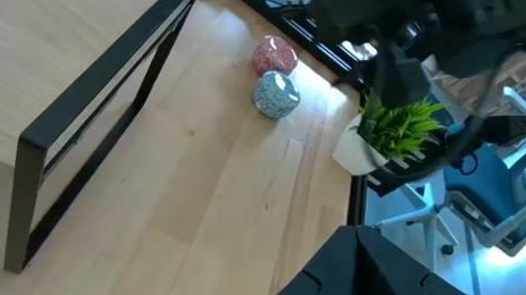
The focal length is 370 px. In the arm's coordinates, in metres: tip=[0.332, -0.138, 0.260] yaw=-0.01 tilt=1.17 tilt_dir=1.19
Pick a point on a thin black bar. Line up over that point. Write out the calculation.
Thin black bar: at (43, 132)
Where the gripper would land: below the picture
Gap right in the picture ≈ -0.090 m
Gap up in the picture ≈ 0.056 m
Picture right, in the arm's axes = (cos(yaw), sin(yaw)) = (cos(-0.01), sin(-0.01)) = (1.000, -0.010)
Picture up, in the arm's axes = (-sin(yaw), cos(yaw)) = (0.010, 1.000)
Move = gap right × picture right + gap up × picture up = -0.090 × (1.000, -0.010) + 0.056 × (0.010, 1.000) = (-0.089, 0.057) m
New position = tip + move = (0.332, -0.138) + (-0.089, 0.057) = (0.243, -0.081) m
Length of the move = √((-0.089)² + 0.057²) = 0.106 m
Lined up before the move (within 0.02 m)? 0.106 ≥ 0.02, so no
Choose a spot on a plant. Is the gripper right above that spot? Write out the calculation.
Plant: at (401, 127)
Where the gripper would land: below the picture
Gap right in the picture ≈ 0.227 m
Gap up in the picture ≈ 0.299 m
Picture right, in the arm's axes = (cos(yaw), sin(yaw)) = (cos(-0.01), sin(-0.01)) = (1.000, -0.010)
Picture up, in the arm's axes = (-sin(yaw), cos(yaw)) = (0.010, 1.000)
Move = gap right × picture right + gap up × picture up = 0.227 × (1.000, -0.010) + 0.299 × (0.010, 1.000) = (0.230, 0.297) m
New position = tip + move = (0.332, -0.138) + (0.230, 0.297) = (0.562, 0.159) m
Length of the move = √(0.230² + 0.297²) = 0.376 m
Lined up (within 0.02 m)? 0.376 ≥ 0.02, so no
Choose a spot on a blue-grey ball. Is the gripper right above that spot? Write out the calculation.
Blue-grey ball: at (275, 90)
Where the gripper would land: below the picture
Gap right in the picture ≈ 0.084 m
Gap up in the picture ≈ 0.346 m
Picture right, in the arm's axes = (cos(yaw), sin(yaw)) = (cos(-0.01), sin(-0.01)) = (1.000, -0.010)
Picture up, in the arm's axes = (-sin(yaw), cos(yaw)) = (0.010, 1.000)
Move = gap right × picture right + gap up × picture up = 0.084 × (1.000, -0.010) + 0.346 × (0.010, 1.000) = (0.087, 0.345) m
New position = tip + move = (0.332, -0.138) + (0.087, 0.345) = (0.419, 0.207) m
Length of the move = √(0.087² + 0.345²) = 0.356 m
Lined up (within 0.02 m)? 0.356 ≥ 0.02, so no
